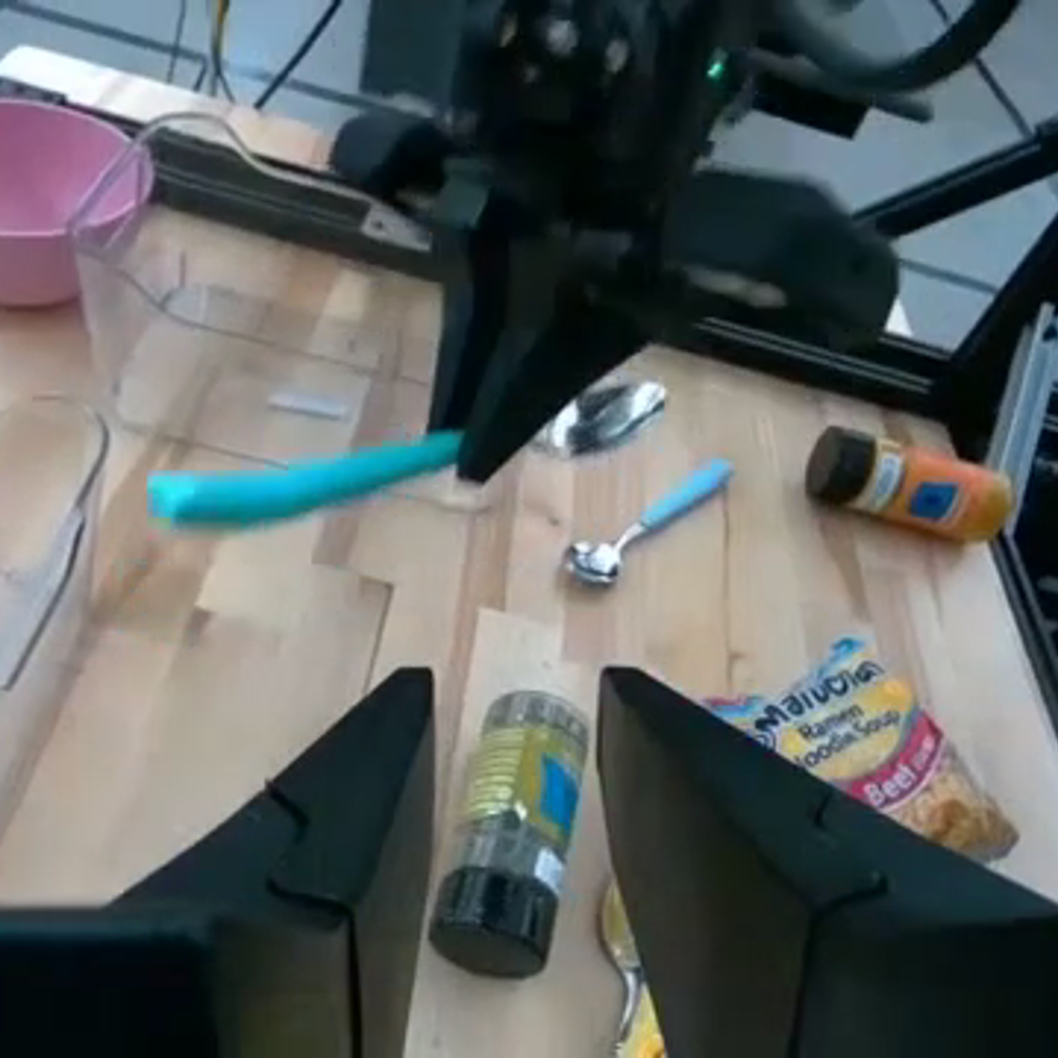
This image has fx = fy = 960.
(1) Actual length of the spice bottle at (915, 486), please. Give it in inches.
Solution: Looks like 4.8 in.
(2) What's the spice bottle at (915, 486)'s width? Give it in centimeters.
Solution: I'd say 4.4 cm.
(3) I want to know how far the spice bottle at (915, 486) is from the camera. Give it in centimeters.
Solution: The spice bottle at (915, 486) sits about 57.2 cm away.
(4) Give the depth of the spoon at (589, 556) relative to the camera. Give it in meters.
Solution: It's about 0.507 m away.
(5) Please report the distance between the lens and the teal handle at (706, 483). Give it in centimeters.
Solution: Close to 57.0 cm.
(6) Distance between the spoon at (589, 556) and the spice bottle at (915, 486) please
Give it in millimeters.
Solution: Approximately 221 mm.
